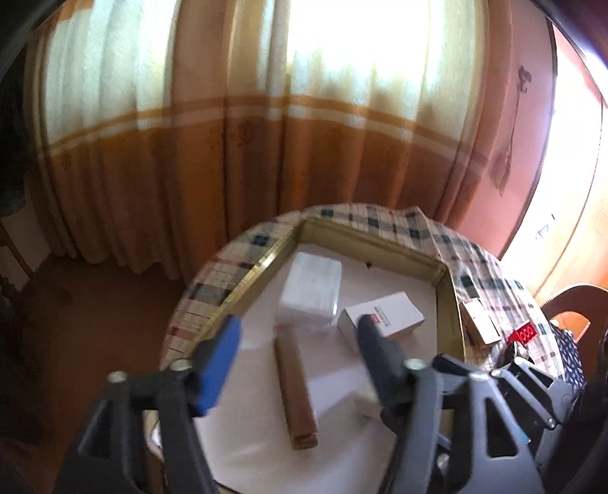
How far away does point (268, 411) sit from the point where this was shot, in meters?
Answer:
Point (268, 411) sits about 0.144 meters away.
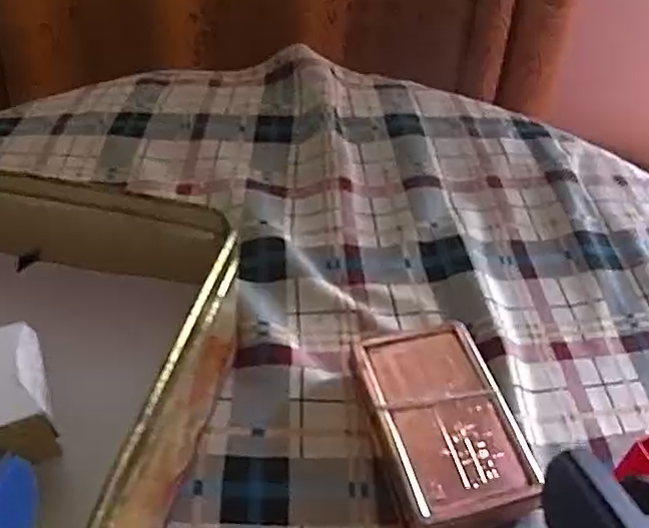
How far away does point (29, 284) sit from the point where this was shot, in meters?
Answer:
Point (29, 284) sits about 0.226 meters away.
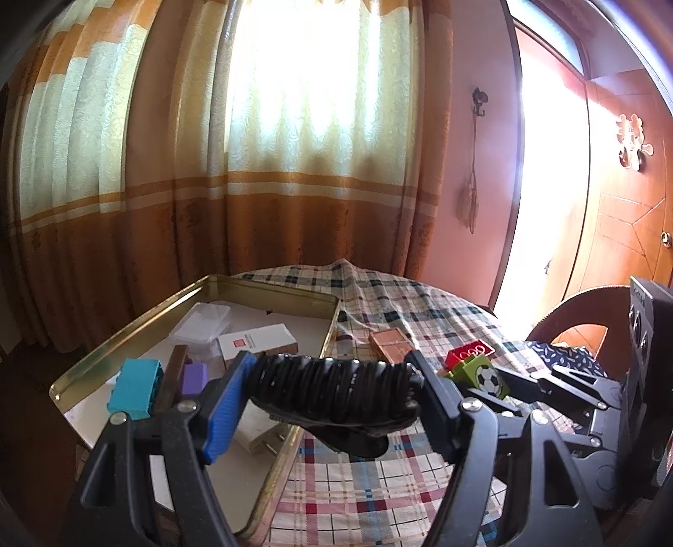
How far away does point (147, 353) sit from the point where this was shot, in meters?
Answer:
Point (147, 353) sits about 0.230 meters away.
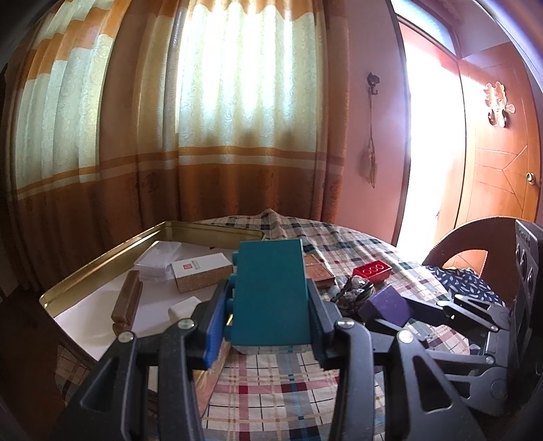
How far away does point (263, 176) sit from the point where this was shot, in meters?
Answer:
Point (263, 176) sits about 0.725 meters away.
